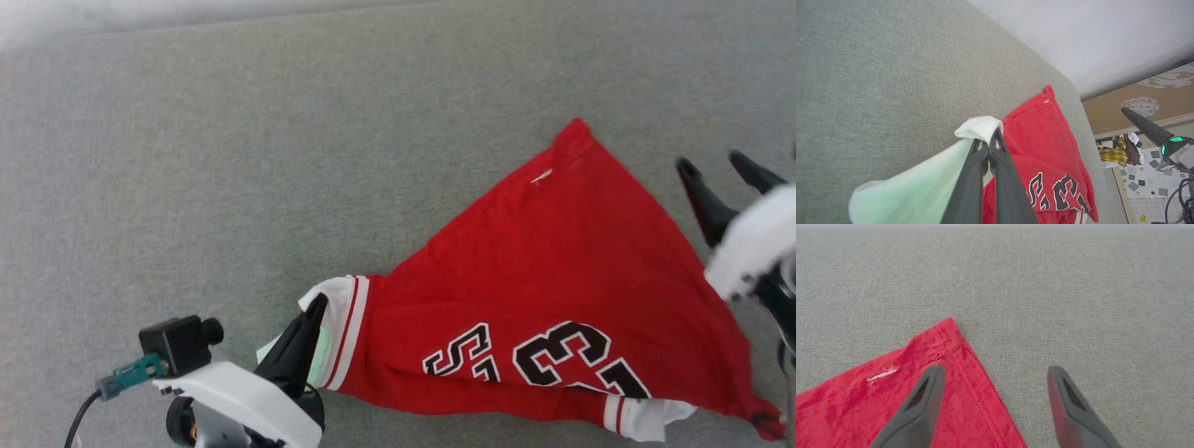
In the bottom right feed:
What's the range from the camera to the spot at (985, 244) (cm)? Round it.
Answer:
33 cm.
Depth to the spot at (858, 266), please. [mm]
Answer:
314 mm.
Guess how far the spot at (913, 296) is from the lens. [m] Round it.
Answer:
0.28 m.
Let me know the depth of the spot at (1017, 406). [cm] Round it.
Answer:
22 cm.
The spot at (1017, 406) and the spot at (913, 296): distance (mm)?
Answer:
156 mm.
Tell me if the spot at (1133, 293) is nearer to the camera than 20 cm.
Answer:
No.
